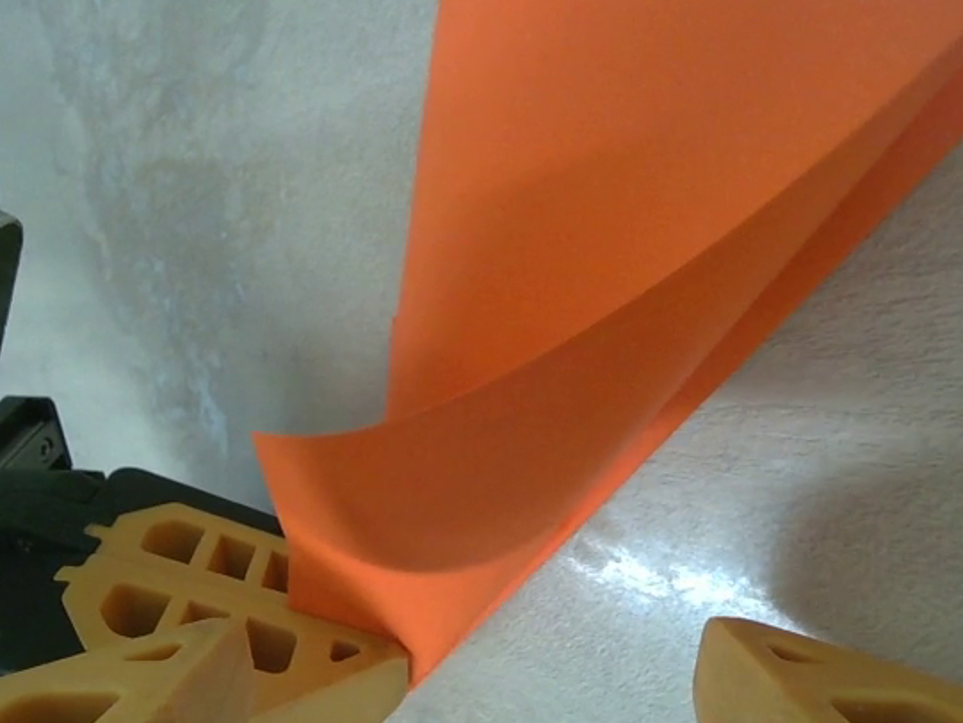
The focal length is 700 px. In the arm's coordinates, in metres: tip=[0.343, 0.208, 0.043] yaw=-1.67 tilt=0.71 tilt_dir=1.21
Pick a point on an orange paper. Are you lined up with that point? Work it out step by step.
Orange paper: pixel (654, 157)
Going straight down, the gripper lands at: (598, 556)
Offset right in the picture ≈ 0.007 m
Offset up in the picture ≈ 0.063 m
Picture right, in the arm's axes = (cos(yaw), sin(yaw)) = (cos(-1.67), sin(-1.67)) = (-0.099, -0.995)
Picture up, in the arm's axes = (-sin(yaw), cos(yaw)) = (0.995, -0.099)
Move = offset right · picture right + offset up · picture up = 0.007 · (-0.099, -0.995) + 0.063 · (0.995, -0.099) = (0.062, -0.013) m
Target = tip + move = (0.343, 0.208) + (0.062, -0.013) = (0.405, 0.195) m
Distance to move = √(0.062² + (-0.013)²) = 0.063 m
Lined up (within 0.02 m)? 0.063 ≥ 0.02, so no
